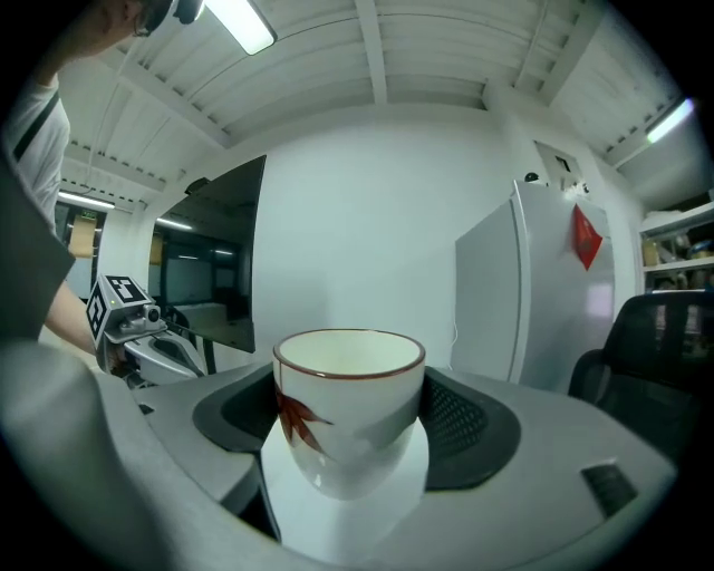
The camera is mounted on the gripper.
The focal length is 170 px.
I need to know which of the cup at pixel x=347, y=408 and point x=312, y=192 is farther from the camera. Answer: Point x=312, y=192 is more distant.
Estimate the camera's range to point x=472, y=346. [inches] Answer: It's roughly 23.2 inches from the lens.
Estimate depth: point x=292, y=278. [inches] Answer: Somewhere near 40.3 inches.
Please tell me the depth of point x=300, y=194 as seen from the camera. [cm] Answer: That's 104.6 centimetres.
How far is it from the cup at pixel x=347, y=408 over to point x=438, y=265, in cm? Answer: Just about 93.9 centimetres.
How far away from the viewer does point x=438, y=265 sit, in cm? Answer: Point x=438, y=265 sits about 85.0 centimetres away.
